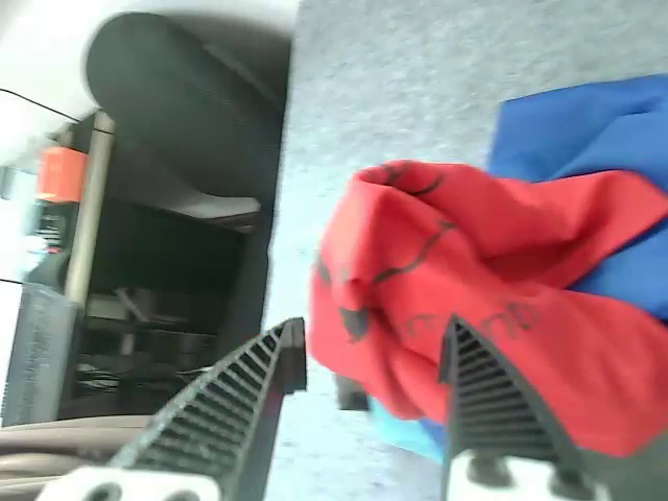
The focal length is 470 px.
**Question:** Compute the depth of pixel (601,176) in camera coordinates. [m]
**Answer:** 0.260 meters

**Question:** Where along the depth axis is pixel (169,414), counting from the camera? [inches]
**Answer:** 3.6 inches

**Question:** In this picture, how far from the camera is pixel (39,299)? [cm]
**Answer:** 98.2 centimeters

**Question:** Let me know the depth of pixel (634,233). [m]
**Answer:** 0.253 meters

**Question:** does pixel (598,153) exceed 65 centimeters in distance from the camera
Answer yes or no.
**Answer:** No

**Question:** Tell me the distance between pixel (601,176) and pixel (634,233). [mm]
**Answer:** 35 millimeters

